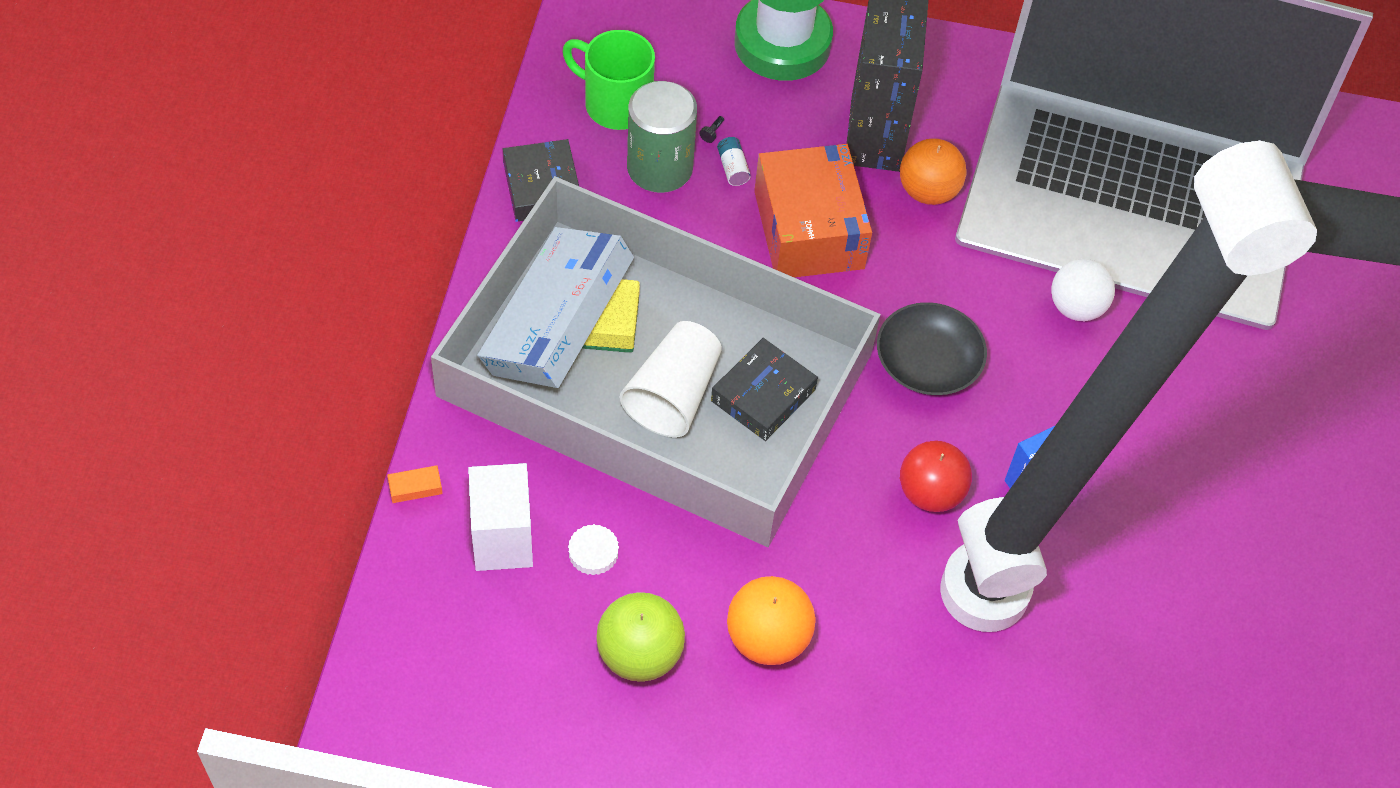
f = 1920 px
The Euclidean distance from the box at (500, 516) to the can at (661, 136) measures 0.48 m.
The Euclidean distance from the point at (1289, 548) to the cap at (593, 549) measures 0.70 m.
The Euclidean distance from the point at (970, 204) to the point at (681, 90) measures 0.35 m.
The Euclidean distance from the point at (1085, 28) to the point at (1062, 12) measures 0.03 m.
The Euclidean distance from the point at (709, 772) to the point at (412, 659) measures 0.30 m.
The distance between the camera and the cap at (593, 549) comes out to 1.89 m.
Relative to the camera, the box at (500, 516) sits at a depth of 1.82 m.
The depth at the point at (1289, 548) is 1.94 m.
